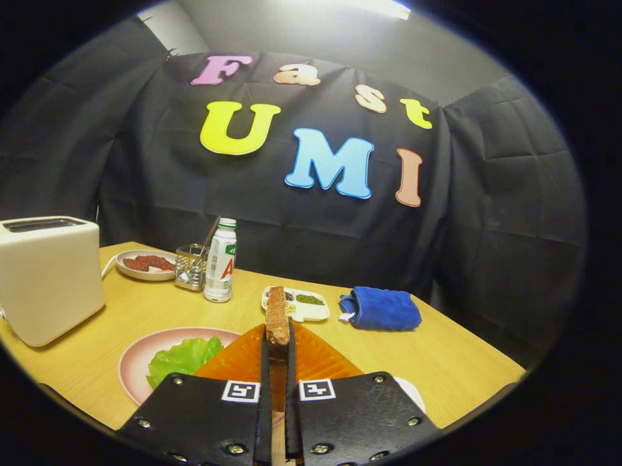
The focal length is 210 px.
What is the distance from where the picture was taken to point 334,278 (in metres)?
0.849

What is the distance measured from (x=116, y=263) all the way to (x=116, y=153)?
680 millimetres

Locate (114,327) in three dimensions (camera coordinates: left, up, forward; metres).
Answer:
(0.309, -0.175, 0.194)

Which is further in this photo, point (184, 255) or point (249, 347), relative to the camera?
point (184, 255)

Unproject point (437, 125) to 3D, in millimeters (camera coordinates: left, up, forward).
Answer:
(-780, 723, 929)

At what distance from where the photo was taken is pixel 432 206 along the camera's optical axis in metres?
0.927

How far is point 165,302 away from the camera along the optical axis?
1.121 ft

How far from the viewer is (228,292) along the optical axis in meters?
0.436

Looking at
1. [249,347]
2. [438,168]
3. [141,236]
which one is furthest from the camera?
[438,168]

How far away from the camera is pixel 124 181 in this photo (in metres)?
0.621

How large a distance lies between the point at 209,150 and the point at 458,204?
1.169m

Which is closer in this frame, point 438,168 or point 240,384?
point 240,384

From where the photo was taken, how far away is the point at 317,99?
0.811 meters

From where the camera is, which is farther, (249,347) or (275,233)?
(275,233)

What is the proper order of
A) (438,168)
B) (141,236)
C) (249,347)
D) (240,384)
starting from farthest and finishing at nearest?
(438,168)
(141,236)
(249,347)
(240,384)

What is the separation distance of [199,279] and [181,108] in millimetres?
884

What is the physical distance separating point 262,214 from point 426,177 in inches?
31.82

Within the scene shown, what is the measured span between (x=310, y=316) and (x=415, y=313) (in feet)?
0.832

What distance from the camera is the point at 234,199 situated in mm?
753

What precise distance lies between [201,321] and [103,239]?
2.634ft

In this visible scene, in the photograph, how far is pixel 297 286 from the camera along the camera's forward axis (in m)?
0.646

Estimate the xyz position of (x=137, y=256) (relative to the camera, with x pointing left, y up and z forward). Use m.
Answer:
(0.509, -0.076, 0.470)

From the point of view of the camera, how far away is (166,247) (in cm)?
70.0
